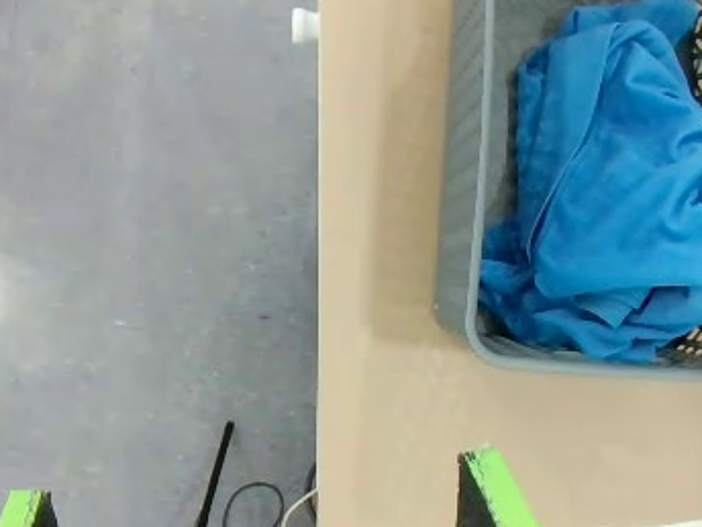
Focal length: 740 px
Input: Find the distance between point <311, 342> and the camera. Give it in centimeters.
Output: 136.9 centimeters
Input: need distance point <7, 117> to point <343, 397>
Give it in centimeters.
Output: 112.3 centimeters
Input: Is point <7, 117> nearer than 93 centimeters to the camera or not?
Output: No
